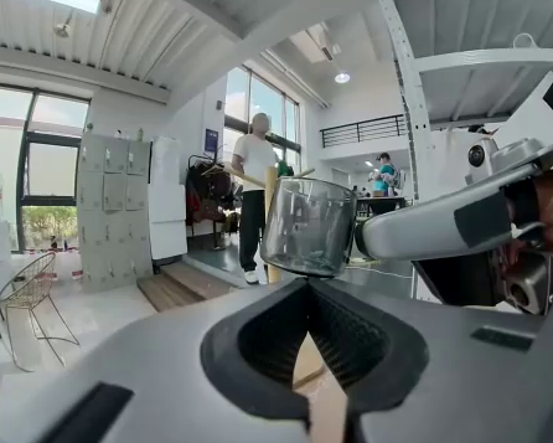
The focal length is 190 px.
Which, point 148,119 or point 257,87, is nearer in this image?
point 148,119

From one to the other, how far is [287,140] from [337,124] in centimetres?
239.6

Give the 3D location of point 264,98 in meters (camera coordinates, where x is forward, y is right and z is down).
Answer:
(4.993, -0.459, -3.723)

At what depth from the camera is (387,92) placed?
4893 mm

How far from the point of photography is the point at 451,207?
6.4 centimetres

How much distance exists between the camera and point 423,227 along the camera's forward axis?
0.073m

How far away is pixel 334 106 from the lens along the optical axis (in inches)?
248.36

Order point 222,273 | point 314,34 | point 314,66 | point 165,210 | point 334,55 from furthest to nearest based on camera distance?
point 314,66, point 334,55, point 314,34, point 165,210, point 222,273

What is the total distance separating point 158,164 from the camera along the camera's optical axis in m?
2.364

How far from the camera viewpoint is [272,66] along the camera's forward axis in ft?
14.659

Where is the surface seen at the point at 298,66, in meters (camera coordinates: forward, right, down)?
(4.848, 0.576, -5.071)

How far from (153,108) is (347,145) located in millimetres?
6345

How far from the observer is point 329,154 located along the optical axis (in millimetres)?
6991

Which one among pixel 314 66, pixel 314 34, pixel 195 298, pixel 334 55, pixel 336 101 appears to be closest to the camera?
pixel 195 298

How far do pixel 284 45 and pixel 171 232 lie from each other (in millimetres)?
5636

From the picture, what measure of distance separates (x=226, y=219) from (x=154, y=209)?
113.3 centimetres

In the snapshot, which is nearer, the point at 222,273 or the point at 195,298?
the point at 195,298

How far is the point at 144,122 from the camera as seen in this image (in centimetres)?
247.4

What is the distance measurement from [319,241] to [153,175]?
2.888 metres

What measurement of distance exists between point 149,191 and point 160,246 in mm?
750

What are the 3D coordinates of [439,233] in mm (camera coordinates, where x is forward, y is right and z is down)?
(68, 74, 9)

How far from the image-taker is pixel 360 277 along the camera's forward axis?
1676 mm

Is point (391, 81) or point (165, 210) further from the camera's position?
point (391, 81)
